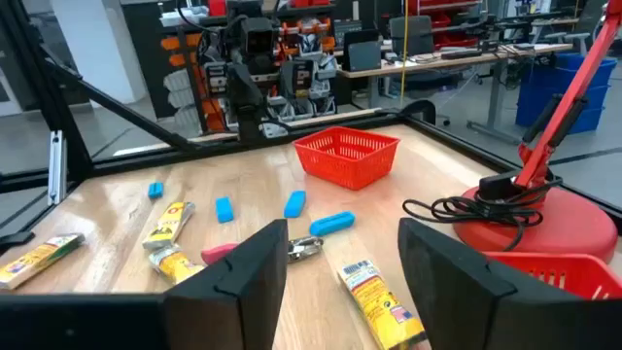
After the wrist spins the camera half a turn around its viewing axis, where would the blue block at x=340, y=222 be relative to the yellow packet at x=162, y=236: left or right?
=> left
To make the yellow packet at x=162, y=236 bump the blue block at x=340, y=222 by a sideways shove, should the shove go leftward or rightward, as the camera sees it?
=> rightward
